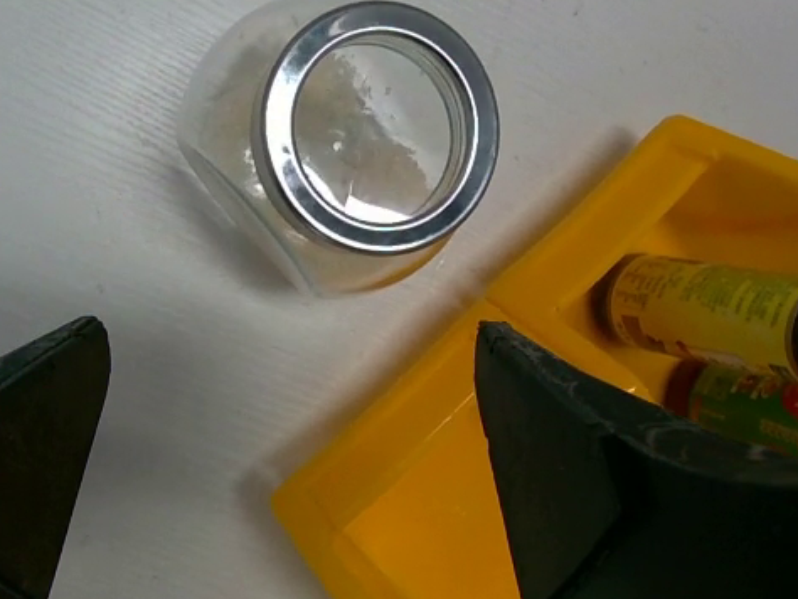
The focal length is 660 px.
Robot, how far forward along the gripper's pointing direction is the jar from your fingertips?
81 mm
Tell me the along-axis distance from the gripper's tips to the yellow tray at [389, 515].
16 mm
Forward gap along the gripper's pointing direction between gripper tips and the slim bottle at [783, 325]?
40 mm
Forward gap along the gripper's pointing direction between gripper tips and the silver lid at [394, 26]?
77 mm
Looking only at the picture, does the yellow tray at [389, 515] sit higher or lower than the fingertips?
lower
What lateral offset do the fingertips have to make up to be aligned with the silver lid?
right 27 mm
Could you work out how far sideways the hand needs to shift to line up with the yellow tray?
right 40 mm
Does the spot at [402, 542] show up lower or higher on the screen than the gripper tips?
lower
